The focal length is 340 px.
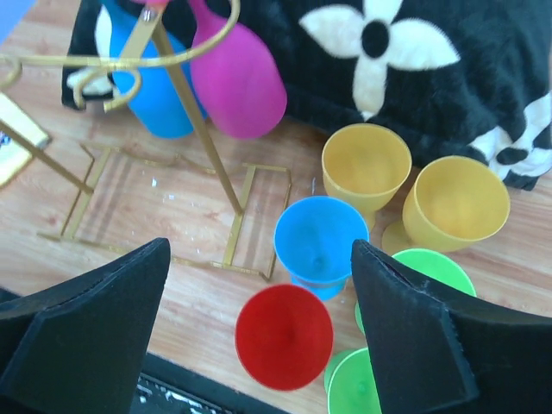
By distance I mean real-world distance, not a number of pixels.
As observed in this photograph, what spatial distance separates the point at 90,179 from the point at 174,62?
1.490 ft

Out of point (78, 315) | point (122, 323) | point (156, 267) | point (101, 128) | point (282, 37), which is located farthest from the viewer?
point (101, 128)

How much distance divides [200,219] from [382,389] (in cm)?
42.3

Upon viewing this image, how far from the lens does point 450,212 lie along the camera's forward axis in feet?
1.233

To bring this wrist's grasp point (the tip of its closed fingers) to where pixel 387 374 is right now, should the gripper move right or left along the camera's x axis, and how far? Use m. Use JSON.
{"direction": "right", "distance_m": 0.042}

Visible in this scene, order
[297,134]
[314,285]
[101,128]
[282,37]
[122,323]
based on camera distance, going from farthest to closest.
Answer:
[101,128] > [297,134] > [282,37] > [314,285] > [122,323]

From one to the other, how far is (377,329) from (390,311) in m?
0.016

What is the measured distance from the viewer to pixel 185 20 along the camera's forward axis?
0.400 m

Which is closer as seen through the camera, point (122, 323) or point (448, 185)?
point (122, 323)

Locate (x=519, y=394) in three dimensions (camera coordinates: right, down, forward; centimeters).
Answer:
(4.0, 3.1, 5.4)

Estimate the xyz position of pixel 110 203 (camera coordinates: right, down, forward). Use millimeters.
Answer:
(-259, -1, 530)

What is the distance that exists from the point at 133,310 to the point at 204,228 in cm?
39.0

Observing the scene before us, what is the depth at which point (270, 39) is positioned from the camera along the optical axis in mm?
384

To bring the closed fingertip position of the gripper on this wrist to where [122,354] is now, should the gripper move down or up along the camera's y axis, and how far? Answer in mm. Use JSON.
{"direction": "down", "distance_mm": 27}

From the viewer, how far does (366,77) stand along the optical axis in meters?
0.366

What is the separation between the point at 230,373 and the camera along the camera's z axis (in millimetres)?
421

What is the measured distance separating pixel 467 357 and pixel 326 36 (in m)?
0.367

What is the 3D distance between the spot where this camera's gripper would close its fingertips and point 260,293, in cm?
15.2

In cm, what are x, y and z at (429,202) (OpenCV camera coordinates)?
(17.9, -0.3, 38.4)

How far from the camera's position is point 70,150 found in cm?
57.9

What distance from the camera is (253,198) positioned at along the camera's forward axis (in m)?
0.508

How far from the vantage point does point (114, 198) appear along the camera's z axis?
53.4 cm

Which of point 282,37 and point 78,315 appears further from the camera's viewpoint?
point 282,37

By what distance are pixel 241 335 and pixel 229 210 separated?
0.800ft

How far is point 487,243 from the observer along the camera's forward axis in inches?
17.56

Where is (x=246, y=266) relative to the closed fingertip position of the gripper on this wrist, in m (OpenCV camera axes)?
(-0.032, 0.066, 0.322)

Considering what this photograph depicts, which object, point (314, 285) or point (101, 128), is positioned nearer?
point (314, 285)
